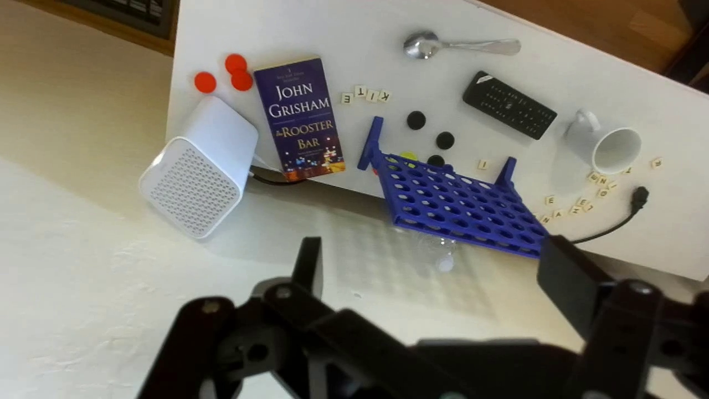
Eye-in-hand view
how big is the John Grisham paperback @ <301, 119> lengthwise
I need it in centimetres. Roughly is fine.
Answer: The true length of the John Grisham paperback @ <301, 119>, not its pixel size, is 19cm.
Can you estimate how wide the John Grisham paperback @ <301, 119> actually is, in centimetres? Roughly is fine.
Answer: The breadth of the John Grisham paperback @ <301, 119> is about 11cm.
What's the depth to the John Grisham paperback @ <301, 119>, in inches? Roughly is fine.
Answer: The distance between the lens and the John Grisham paperback @ <301, 119> is 26in.
